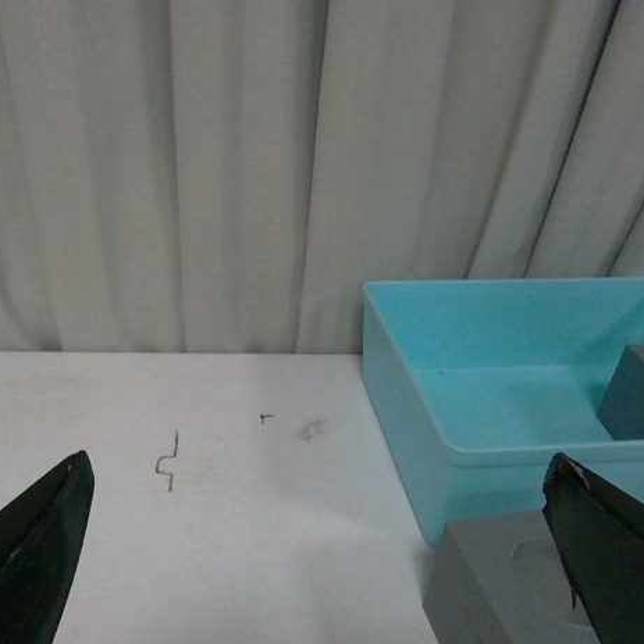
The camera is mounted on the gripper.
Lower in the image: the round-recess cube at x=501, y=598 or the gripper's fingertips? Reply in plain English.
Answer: The round-recess cube at x=501, y=598 is lower in the image.
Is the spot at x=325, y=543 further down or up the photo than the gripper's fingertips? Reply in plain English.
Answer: In the photo, the spot at x=325, y=543 appears further down.
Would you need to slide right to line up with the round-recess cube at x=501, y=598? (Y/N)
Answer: Y
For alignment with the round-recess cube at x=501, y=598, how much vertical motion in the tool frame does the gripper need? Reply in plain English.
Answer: 17.6 cm down relative to the gripper axis.
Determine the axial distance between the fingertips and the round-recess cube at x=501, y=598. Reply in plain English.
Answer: Approx. 9.4 cm.
